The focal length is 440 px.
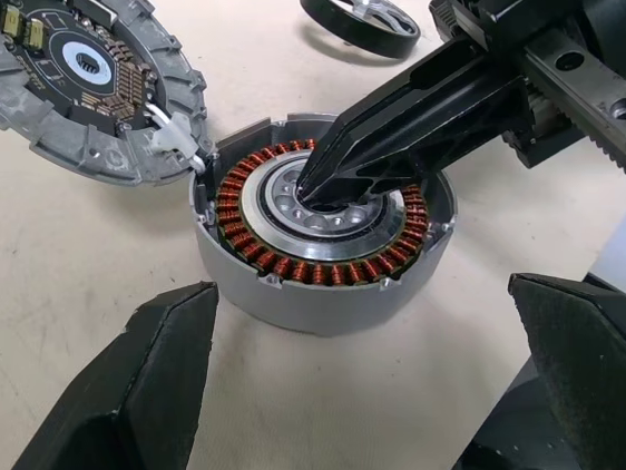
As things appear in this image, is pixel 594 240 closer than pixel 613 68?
No

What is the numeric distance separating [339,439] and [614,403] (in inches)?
2.87

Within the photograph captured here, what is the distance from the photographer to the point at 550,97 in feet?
0.36

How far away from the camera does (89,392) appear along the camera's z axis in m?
0.06

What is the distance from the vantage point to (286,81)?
0.814 feet

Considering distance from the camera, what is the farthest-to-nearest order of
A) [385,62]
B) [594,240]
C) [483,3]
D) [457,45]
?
[385,62] → [594,240] → [457,45] → [483,3]

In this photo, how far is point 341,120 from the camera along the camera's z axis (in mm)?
137

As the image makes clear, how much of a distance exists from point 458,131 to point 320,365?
80 mm

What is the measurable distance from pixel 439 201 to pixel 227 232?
0.250 ft

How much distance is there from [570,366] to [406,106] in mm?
78

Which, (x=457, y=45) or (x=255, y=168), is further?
(x=255, y=168)

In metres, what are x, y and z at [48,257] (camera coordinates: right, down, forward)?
(-0.092, 0.008, 0.152)

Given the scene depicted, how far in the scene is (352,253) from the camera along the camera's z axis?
0.457 feet

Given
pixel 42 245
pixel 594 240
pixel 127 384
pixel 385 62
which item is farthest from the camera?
pixel 385 62

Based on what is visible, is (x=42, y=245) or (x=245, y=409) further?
(x=42, y=245)

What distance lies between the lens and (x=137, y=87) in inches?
5.94

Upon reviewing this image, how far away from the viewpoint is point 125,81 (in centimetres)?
14.8

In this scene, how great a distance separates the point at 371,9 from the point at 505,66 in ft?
0.60

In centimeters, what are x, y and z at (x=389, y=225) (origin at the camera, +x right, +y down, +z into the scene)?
(2.6, -0.3, 14.8)

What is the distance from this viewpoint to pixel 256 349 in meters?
0.14

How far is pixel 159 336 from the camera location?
7.3 cm

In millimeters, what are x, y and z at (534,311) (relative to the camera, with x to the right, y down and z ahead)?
(49, 17, 96)

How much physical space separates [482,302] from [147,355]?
0.12m
